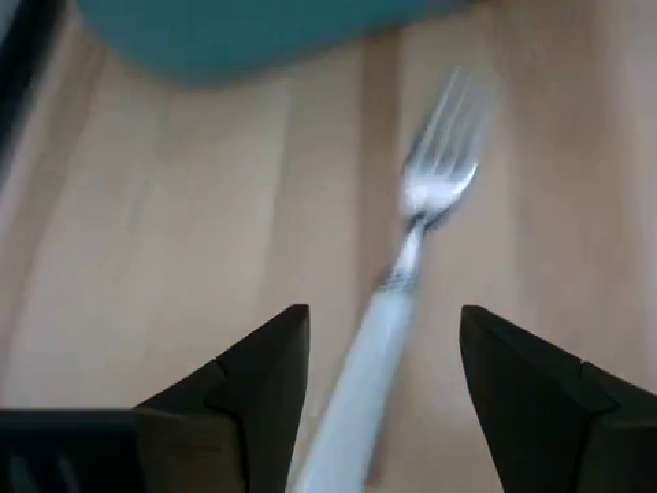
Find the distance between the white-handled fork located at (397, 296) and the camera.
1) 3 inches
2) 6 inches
2) 6 inches

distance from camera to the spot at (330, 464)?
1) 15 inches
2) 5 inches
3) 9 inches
2) 5 inches

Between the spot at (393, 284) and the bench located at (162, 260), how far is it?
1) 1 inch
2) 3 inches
2) 3 inches

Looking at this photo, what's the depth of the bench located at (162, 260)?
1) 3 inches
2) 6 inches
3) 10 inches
2) 6 inches

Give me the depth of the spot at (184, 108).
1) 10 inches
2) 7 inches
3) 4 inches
2) 7 inches

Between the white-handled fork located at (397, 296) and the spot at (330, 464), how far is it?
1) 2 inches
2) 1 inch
1) 2 inches

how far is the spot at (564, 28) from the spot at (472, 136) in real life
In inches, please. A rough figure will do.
3 inches

